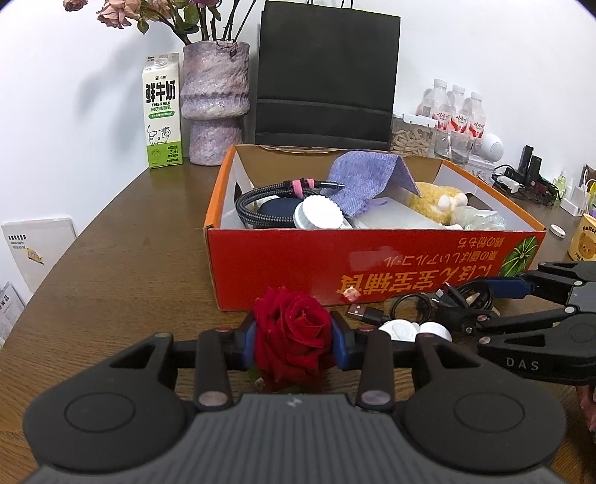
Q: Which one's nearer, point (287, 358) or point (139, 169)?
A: point (287, 358)
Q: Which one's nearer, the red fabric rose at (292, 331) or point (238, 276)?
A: red fabric rose at (292, 331)
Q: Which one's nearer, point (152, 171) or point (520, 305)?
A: point (520, 305)
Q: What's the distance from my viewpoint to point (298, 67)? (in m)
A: 0.416
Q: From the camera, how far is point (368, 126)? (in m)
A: 0.479
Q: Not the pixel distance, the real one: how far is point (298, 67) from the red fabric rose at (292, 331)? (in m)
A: 0.461
